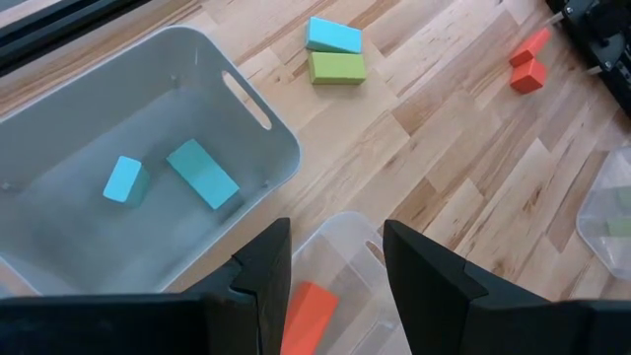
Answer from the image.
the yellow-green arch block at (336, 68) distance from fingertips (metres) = 0.273
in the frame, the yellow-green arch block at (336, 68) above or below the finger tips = above
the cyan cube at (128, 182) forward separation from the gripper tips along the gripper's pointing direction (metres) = 0.107
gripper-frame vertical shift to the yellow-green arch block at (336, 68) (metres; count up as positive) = +0.051
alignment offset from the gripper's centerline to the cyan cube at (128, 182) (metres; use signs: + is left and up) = +0.141, -0.021
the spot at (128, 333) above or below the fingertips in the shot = below
